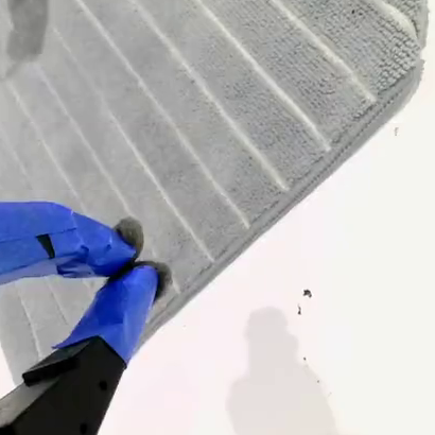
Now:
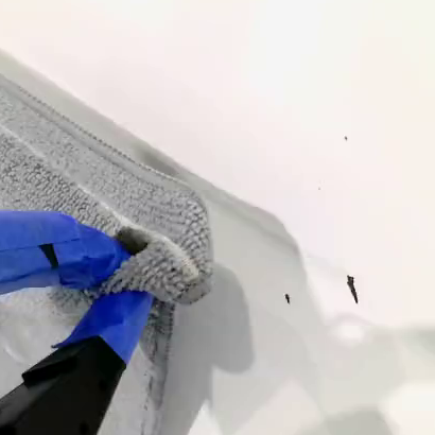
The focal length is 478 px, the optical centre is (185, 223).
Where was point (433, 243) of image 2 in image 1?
out of view
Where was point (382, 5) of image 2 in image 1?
out of view
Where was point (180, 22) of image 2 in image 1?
out of view
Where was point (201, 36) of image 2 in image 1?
out of view
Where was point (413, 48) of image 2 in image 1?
out of view
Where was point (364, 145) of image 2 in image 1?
out of view
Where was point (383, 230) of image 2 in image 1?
out of view
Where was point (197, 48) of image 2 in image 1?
out of view
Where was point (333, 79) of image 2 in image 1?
out of view
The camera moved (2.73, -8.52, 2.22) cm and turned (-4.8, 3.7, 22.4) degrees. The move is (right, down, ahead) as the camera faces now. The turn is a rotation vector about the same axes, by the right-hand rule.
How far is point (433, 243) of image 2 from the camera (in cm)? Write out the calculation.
Same point in image 1: out of view, so can't triangulate
Estimated depth ≈ 13.7 cm
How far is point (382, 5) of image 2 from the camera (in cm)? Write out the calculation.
Same point in image 1: out of view, so can't triangulate
Estimated depth ≈ 12.2 cm
